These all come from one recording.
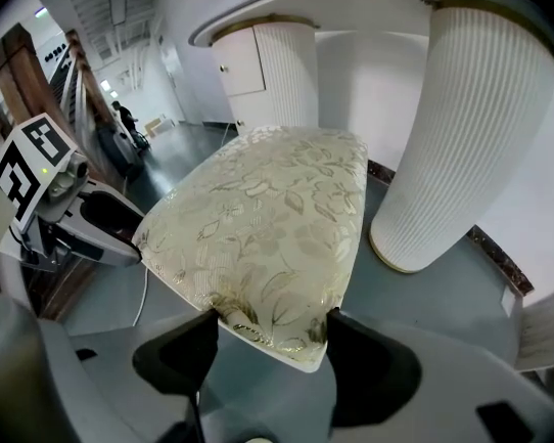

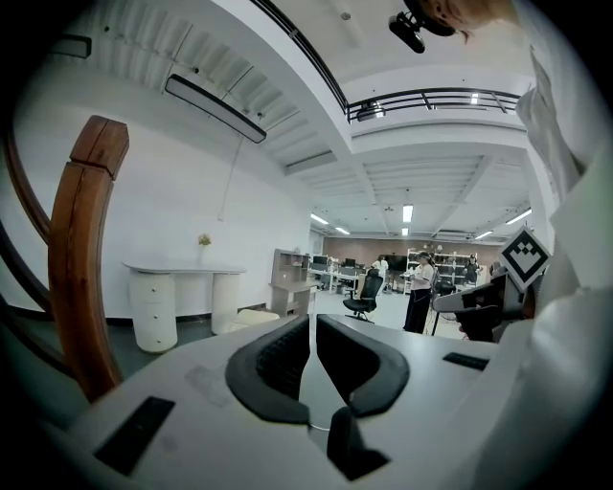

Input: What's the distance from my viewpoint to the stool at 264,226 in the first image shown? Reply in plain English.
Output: It's about 11.5 cm away.
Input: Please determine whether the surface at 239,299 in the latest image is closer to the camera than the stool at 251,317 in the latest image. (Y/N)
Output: N.
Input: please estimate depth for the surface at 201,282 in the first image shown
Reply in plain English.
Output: Estimated at 9.7 cm.
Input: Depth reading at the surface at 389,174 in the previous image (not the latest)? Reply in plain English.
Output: Looks like 72.2 cm.
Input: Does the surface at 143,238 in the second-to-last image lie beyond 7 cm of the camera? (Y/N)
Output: Y.
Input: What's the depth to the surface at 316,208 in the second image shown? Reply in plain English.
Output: 446.1 cm from the camera.
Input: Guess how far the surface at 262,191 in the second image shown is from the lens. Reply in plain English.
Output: Roughly 213.2 cm.
